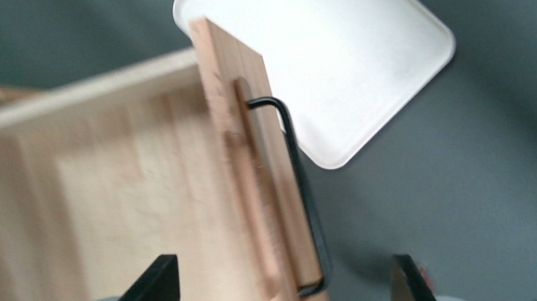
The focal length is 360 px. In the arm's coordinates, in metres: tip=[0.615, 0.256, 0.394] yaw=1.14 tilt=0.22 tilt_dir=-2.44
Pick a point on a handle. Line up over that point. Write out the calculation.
Handle: at (309, 290)
Where the gripper would land: (352, 160)
Error right in the image: about -0.006 m
Error up in the image: about -0.054 m
Image right, in the arm's axes = (cos(yaw), sin(yaw)) = (cos(1.14), sin(1.14)) = (0.418, 0.909)
Image up, in the arm's axes = (-sin(yaw), cos(yaw)) = (-0.909, 0.418)
Move = error right * image right + error up * image up = -0.006 * (0.418, 0.909) + (-0.054) * (-0.909, 0.418) = (0.047, -0.028) m
Goal = tip + move = (0.615, 0.256) + (0.047, -0.028) = (0.662, 0.228) m
Length of the move = sqrt(0.047^2 + (-0.028)^2) = 0.055 m
Lined up already (within 0.02 m)? 0.055 >= 0.02, so no
